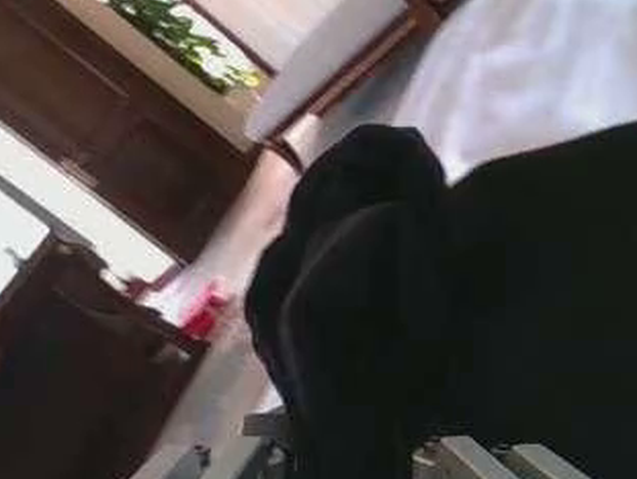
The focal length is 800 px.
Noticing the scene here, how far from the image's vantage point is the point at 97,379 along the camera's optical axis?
3.251m

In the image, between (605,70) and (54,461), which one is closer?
(605,70)

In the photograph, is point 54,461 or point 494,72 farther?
point 54,461

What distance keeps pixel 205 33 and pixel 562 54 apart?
4968 millimetres

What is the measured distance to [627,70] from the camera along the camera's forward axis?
0.414 meters

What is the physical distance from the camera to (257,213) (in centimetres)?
430.1

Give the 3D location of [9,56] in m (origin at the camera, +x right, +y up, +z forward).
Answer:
(-1.808, 1.071, 4.652)

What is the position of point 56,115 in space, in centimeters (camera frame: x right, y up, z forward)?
(-154.1, 72.7, 468.8)

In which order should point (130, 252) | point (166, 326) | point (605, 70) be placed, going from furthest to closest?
point (130, 252) → point (166, 326) → point (605, 70)

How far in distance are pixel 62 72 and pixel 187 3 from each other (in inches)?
36.54

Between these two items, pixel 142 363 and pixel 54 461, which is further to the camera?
pixel 142 363

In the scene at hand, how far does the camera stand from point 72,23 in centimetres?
493.2

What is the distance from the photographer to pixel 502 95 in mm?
547

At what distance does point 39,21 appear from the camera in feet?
15.814

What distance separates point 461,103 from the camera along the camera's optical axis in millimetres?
603

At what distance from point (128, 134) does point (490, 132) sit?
459.8cm

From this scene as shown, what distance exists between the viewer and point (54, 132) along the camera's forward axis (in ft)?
15.234

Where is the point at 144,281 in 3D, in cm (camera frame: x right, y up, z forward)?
(-110.8, -26.9, 508.8)

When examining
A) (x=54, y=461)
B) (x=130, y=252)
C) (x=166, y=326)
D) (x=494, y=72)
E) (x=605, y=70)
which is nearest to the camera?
(x=605, y=70)

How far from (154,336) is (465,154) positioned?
3054mm

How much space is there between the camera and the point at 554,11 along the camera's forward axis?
0.558 m

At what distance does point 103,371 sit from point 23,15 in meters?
2.564

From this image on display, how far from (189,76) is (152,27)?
395 millimetres
